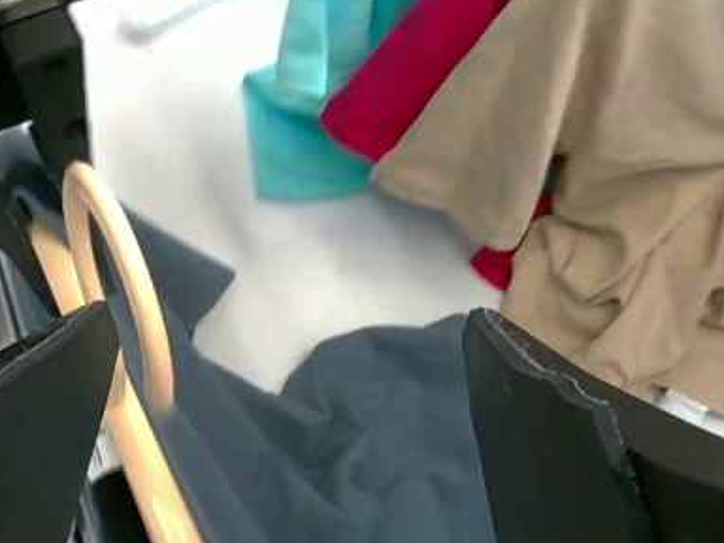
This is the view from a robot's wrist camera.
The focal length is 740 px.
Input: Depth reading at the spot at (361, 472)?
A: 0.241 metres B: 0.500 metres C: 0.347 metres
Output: B: 0.500 metres
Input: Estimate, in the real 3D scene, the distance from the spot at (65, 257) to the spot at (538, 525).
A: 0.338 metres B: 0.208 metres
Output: B: 0.208 metres
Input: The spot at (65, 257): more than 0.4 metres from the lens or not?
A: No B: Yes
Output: A: No
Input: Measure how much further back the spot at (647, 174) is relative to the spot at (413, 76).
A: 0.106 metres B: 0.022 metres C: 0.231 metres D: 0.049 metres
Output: A: 0.106 metres
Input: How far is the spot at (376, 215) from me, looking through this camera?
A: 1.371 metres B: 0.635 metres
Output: B: 0.635 metres
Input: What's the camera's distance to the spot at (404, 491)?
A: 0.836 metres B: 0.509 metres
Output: B: 0.509 metres
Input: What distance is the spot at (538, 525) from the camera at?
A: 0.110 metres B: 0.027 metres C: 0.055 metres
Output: A: 0.110 metres
